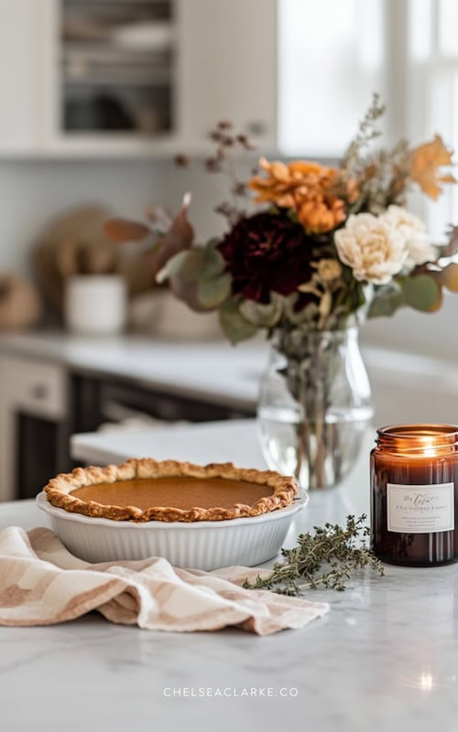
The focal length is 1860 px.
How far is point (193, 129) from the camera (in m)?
4.360
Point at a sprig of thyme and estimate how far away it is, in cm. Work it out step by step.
Pixel: (321, 559)
Endpoints: (247, 588), (368, 533)
Size in pixels = √((368 − 247)² + (588 − 533)²) = 133 px
Real size ≈ 13.2 cm
Depth = focal length × real size ÷ size in pixels = 1860 × 13.2 ÷ 133 = 184.6 cm
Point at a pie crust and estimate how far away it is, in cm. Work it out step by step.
Pixel: (170, 470)
Endpoints: (44, 489), (295, 490)
Size in pixels = √((295 − 44)² + (490 − 489)²) = 251 px
Real size ≈ 26.2 cm
Depth = focal length × real size ÷ size in pixels = 1860 × 26.2 ÷ 251 = 194.2 cm
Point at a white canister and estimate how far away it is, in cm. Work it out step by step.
Pixel: (96, 304)
Endpoints: (65, 310), (126, 297)
Size in pixels = √((126 − 65)² + (310 − 297)²) = 62 px
Real size ≈ 15.0 cm
Depth = focal length × real size ÷ size in pixels = 1860 × 15.0 ÷ 62 = 450.0 cm
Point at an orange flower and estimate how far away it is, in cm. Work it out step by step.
Pixel: (305, 192)
Endpoints: (256, 176), (345, 208)
Size in pixels = √((345 − 256)² + (208 − 176)²) = 95 px
Real size ≈ 11.0 cm
Depth = focal length × real size ÷ size in pixels = 1860 × 11.0 ÷ 95 = 215.4 cm
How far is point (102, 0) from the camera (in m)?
4.491
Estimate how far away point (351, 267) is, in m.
2.162
